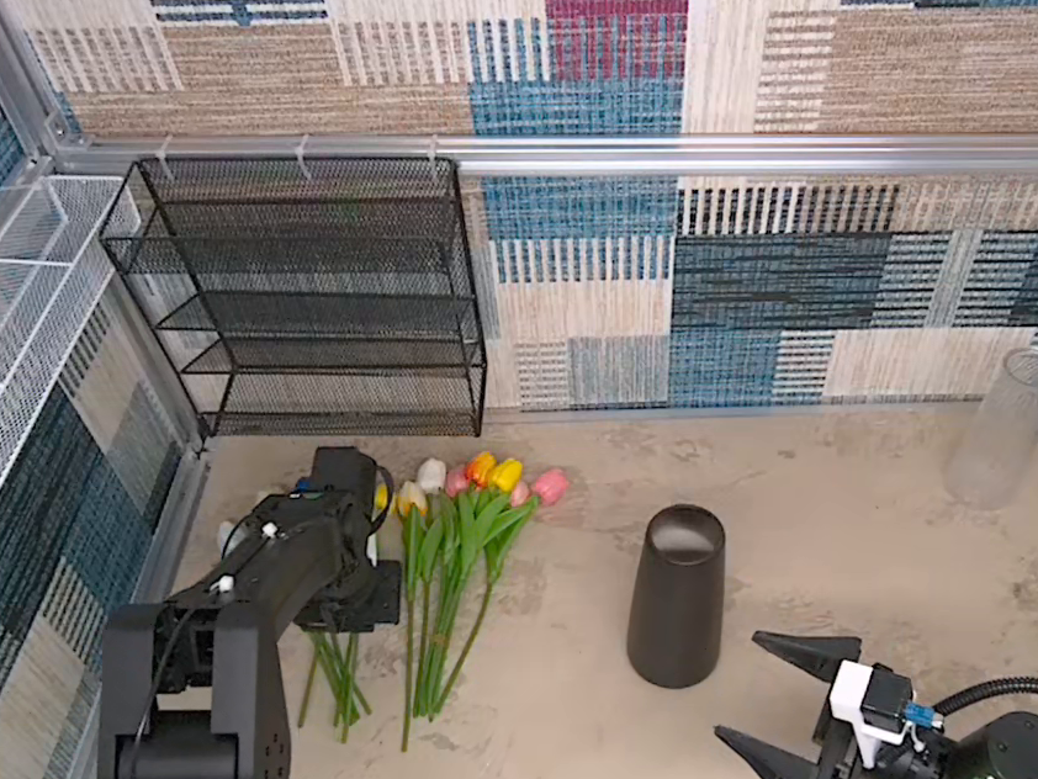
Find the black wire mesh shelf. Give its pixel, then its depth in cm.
(290, 309), 113.9 cm
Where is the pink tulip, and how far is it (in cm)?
(550, 487), 112.8 cm
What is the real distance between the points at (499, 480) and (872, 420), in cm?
50.9
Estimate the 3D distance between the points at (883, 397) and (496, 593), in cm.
60.7
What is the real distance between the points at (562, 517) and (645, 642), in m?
0.222
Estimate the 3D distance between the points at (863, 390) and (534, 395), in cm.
44.9
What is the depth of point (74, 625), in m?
0.993
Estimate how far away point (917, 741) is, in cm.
62.1
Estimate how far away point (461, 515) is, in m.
1.072
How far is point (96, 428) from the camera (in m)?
1.049
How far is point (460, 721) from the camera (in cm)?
96.0
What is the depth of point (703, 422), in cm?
127.3
